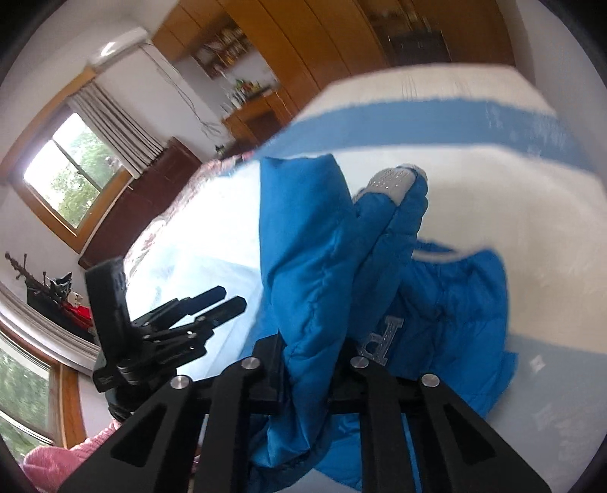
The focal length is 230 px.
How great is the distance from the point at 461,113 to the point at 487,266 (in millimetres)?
459

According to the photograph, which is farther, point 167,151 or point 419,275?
point 167,151

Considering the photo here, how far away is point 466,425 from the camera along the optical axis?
0.043 metres

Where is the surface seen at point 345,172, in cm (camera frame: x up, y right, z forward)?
(17.8, 8.8, 45.8)

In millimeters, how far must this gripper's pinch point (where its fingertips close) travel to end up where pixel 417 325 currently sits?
138

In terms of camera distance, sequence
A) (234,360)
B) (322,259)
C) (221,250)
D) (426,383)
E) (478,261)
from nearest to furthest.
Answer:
1. (426,383)
2. (322,259)
3. (478,261)
4. (234,360)
5. (221,250)

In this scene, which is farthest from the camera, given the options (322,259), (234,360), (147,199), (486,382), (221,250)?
(147,199)

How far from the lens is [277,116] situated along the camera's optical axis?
225.9cm

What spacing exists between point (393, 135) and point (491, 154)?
0.762 feet

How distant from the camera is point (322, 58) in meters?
1.467

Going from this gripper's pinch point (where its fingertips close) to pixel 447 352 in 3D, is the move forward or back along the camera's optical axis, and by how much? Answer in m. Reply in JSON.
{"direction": "forward", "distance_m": 0.059}

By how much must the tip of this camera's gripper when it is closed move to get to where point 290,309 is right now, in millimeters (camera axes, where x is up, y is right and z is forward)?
(16, -6, -38)

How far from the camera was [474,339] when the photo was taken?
0.180 meters

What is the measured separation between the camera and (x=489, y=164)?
28.7cm

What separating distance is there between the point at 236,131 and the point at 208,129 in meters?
0.382

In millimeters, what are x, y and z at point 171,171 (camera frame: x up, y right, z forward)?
(936, -1435, 2120)

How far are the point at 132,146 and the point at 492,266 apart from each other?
272.5 centimetres

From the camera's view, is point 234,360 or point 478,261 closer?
point 478,261

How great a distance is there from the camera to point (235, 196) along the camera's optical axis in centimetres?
65.5

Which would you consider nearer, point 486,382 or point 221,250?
point 486,382

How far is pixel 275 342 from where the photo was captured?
0.309 ft

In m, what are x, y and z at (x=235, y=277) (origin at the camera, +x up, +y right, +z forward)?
(-0.038, -0.132, 0.437)

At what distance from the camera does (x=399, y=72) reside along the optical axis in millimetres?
722

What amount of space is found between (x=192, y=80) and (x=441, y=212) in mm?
3264

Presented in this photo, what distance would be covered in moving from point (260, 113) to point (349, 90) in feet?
6.259

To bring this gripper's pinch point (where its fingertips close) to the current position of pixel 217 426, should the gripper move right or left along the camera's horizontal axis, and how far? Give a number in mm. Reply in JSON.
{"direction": "left", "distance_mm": 25}

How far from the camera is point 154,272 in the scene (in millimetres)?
702
